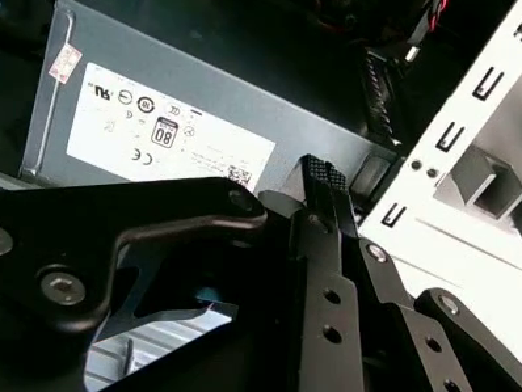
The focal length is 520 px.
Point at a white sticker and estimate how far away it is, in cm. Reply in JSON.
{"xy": [133, 131], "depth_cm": 20.8}
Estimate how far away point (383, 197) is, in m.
0.201
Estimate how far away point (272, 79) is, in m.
0.208
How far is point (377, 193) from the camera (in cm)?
21.0
